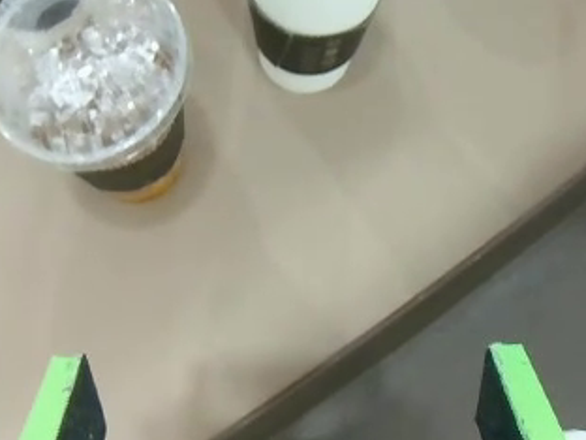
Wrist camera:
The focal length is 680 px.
the point at x=154, y=115 distance from viewpoint (millimeters): 267
closer one (the point at x=15, y=23, the point at x=382, y=215): point at x=15, y=23
the point at x=406, y=145 distance from viewpoint (millimeters): 426
